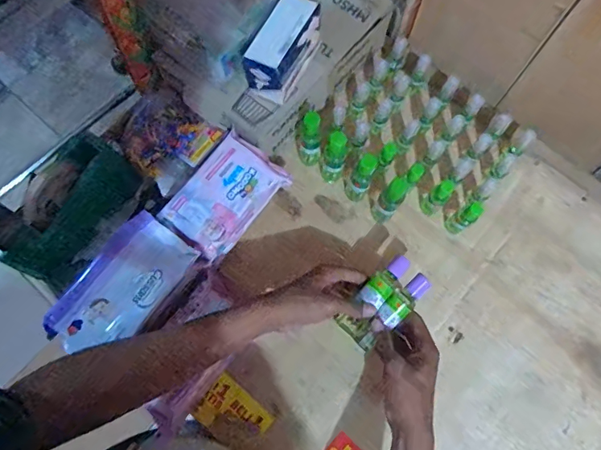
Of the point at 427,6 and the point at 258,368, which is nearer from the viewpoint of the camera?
the point at 258,368

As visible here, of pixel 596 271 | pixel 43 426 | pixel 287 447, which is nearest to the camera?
pixel 43 426

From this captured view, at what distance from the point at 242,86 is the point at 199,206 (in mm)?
176

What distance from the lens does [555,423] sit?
1.967 feet

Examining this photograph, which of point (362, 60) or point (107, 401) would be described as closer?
point (107, 401)

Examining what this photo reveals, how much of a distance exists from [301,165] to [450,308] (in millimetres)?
294

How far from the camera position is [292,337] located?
0.630 meters

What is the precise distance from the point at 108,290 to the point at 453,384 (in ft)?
1.502

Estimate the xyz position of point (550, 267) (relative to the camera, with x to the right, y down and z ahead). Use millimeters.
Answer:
(359, 62, 666)

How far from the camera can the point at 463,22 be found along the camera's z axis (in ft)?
2.317

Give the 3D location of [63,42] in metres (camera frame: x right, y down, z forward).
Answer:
(-0.276, -0.213, 0.539)

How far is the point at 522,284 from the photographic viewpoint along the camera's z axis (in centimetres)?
65.9

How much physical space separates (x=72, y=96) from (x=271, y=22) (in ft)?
0.891

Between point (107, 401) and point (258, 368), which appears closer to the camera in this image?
point (107, 401)

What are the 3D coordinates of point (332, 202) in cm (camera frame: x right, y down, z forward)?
(4.7, -3.2, 68.0)

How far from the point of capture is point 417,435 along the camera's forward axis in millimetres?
482

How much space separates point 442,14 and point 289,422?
63.8cm

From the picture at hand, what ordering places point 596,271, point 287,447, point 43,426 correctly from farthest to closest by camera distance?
1. point 596,271
2. point 287,447
3. point 43,426

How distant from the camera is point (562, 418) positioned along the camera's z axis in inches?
23.66

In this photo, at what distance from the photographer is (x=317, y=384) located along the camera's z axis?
615 millimetres

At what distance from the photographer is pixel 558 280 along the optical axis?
2.168 feet

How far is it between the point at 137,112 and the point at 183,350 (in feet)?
1.221

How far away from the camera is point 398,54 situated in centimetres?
69.4
